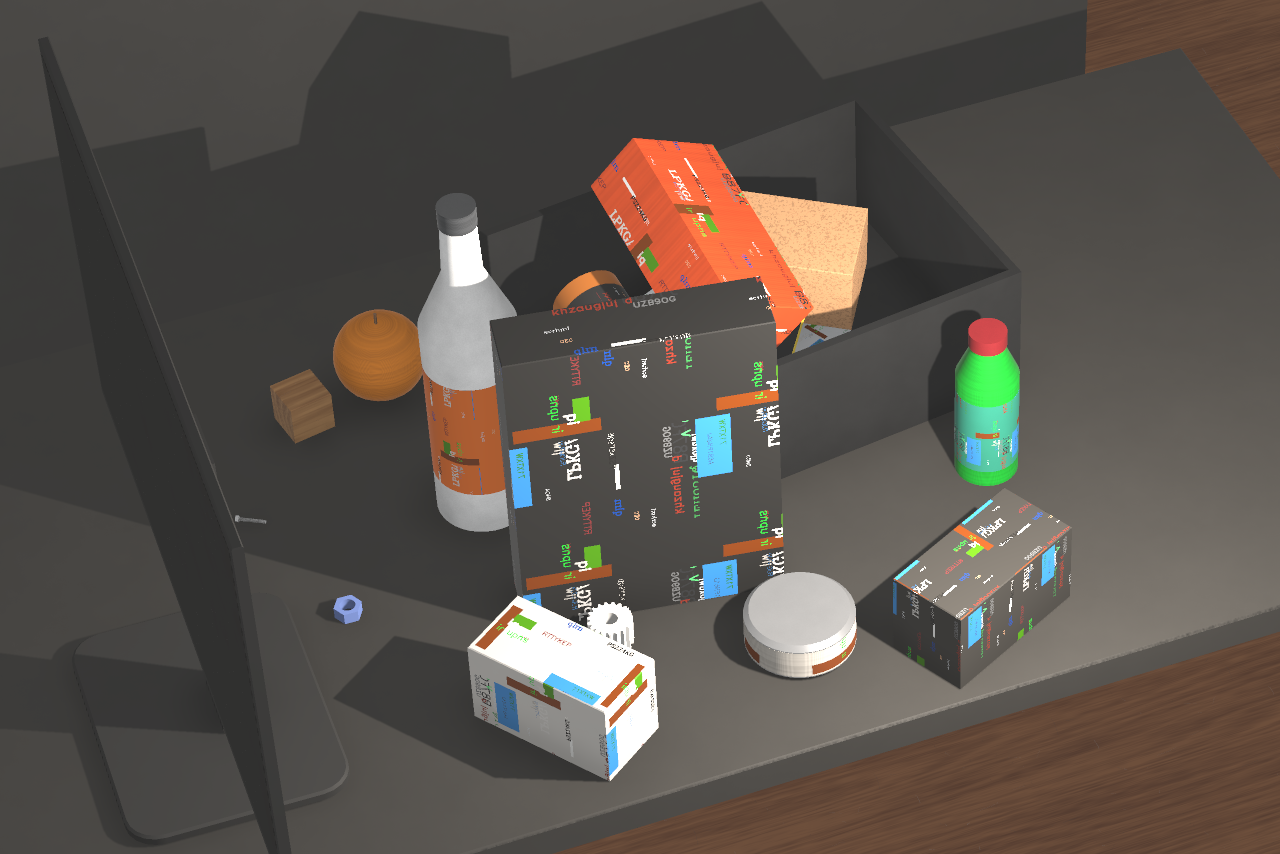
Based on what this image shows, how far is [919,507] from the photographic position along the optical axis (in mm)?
3306

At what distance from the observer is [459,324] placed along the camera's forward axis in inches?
124.95

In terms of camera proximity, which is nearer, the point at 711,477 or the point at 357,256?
the point at 711,477

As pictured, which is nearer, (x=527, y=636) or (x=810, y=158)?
(x=527, y=636)

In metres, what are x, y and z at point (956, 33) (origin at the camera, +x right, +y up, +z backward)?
(0.291, 0.362, -3.900)

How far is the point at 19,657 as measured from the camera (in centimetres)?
323.3

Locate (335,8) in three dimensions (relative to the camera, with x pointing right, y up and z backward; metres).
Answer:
(-0.261, 0.359, -3.633)

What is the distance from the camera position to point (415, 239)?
12.575ft

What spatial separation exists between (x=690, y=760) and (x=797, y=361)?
0.337 meters

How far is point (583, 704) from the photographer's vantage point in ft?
10.072

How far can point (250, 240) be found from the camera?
3.766 m

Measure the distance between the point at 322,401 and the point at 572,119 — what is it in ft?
1.748

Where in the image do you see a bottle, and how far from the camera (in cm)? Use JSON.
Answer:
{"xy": [463, 374], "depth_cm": 319.5}

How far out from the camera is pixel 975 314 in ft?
10.912

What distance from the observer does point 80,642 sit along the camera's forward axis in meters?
3.242

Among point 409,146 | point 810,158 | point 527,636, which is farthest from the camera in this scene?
point 409,146

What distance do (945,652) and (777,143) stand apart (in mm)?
528

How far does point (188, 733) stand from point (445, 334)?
1.161 ft
